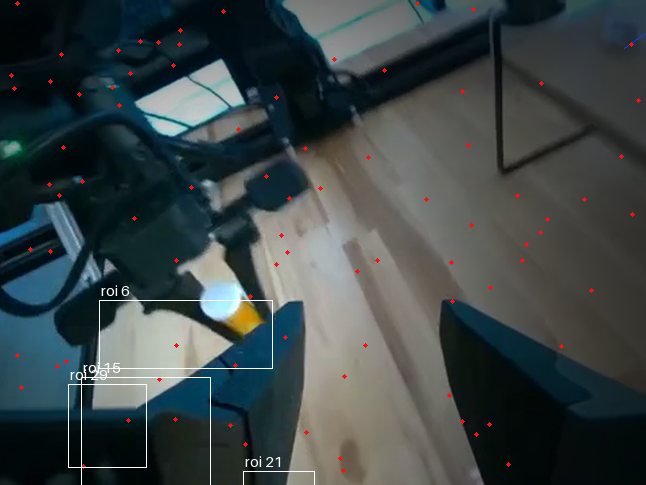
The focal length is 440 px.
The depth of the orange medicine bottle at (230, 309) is 11 inches.
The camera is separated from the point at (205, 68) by 37 inches.
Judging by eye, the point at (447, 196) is 20 inches from the camera.
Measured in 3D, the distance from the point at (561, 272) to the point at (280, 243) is 12 inches.
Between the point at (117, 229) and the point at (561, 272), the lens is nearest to the point at (117, 229).
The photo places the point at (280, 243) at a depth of 21 inches.
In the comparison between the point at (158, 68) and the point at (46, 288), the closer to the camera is the point at (46, 288).
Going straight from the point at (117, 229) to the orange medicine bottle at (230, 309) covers 3 inches.
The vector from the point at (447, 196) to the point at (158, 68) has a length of 27 inches.
